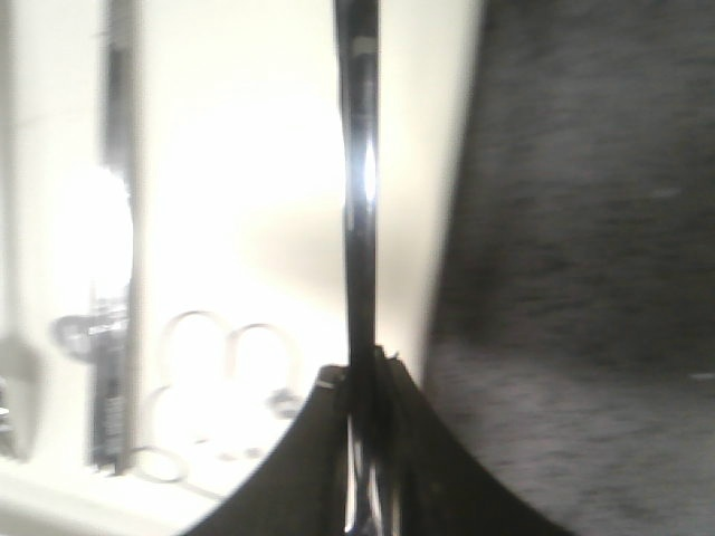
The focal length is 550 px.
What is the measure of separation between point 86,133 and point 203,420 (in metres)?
0.11

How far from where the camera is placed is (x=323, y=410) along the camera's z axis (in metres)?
0.09

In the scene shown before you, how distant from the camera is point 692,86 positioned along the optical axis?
0.493 feet

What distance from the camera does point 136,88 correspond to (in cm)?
17.7

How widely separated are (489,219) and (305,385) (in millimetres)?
82

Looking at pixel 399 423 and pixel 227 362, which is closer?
pixel 399 423

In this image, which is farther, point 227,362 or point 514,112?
point 227,362

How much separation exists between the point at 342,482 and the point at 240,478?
136 mm

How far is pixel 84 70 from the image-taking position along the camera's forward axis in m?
0.18

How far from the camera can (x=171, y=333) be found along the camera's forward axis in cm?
19.2

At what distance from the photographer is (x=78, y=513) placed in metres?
0.21

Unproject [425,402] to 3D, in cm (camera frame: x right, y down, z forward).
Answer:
(1.2, 2.5, 9.4)

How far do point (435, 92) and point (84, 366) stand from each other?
0.509ft

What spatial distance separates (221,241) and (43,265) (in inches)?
2.66

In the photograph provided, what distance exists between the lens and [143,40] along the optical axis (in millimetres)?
174

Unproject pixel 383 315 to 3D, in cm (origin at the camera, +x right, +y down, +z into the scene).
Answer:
(1.0, 1.9, 17.6)

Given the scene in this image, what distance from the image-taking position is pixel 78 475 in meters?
0.21

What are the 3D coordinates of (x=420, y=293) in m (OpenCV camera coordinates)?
(0.020, 0.012, 0.169)

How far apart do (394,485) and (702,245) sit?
0.416ft

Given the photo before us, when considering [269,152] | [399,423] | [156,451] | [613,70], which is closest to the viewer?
[399,423]

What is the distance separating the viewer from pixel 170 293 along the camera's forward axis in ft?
0.62

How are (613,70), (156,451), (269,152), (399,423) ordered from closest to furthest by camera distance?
1. (399,423)
2. (613,70)
3. (269,152)
4. (156,451)

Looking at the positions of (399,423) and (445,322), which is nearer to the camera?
(399,423)
